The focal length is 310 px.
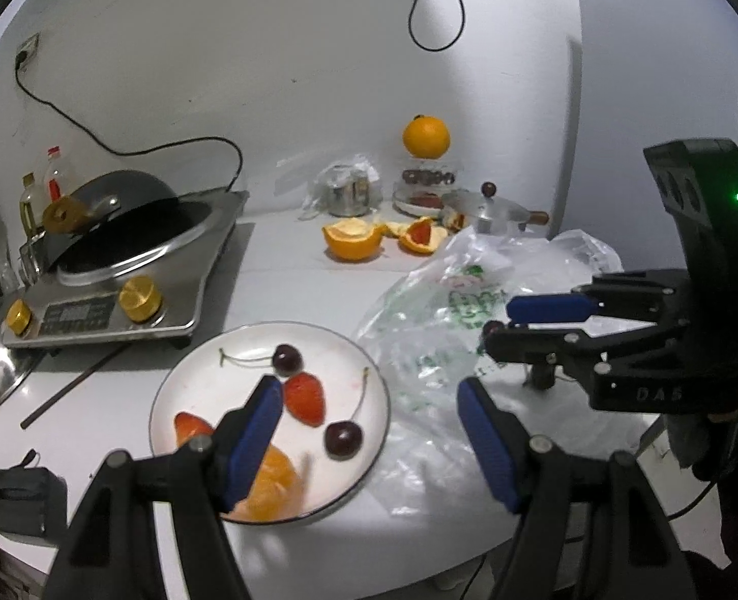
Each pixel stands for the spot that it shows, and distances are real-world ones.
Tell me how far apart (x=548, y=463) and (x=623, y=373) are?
52 mm

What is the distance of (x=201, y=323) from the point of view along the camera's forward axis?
328 millimetres

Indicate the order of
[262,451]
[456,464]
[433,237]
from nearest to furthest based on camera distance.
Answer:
[262,451] → [456,464] → [433,237]

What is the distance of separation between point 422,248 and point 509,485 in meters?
0.42

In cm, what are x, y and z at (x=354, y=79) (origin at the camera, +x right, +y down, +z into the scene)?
(-3.1, -48.5, 55.9)

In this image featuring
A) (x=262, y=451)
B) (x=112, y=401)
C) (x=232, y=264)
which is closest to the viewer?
(x=262, y=451)

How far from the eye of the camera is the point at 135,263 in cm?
27.6

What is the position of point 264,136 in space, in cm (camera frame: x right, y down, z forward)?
(-22.3, -35.1, 57.6)

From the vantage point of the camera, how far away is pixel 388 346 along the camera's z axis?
0.28 metres

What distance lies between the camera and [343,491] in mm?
153

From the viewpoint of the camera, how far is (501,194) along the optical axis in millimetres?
825

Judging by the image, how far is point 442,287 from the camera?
1.139ft

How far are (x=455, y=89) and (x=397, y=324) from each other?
665mm

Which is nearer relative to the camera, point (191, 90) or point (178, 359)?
point (178, 359)

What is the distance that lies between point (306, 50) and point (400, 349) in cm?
63.1

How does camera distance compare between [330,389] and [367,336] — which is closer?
[330,389]

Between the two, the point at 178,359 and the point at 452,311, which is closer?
the point at 178,359

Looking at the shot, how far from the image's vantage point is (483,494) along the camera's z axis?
17.3cm

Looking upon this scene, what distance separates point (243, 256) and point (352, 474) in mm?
403

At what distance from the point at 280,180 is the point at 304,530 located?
657 millimetres

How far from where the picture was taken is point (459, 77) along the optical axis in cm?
60.6

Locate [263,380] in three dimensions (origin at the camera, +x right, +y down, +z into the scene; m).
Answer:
(-0.039, 0.030, 0.107)

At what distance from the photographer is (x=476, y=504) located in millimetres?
168
